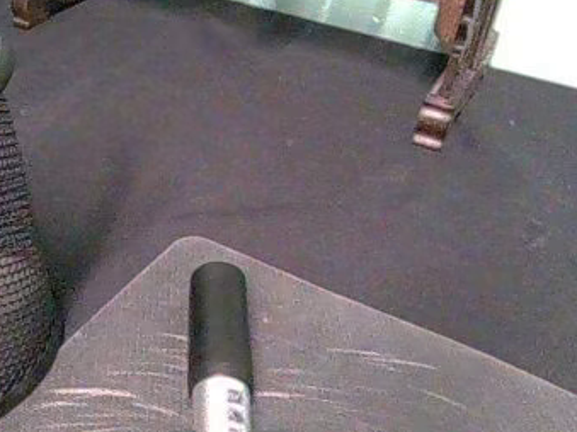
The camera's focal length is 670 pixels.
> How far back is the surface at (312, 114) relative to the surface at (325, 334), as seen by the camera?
11.4 centimeters
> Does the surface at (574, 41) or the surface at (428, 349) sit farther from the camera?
the surface at (574, 41)
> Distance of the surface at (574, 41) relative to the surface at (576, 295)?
17.6 centimeters
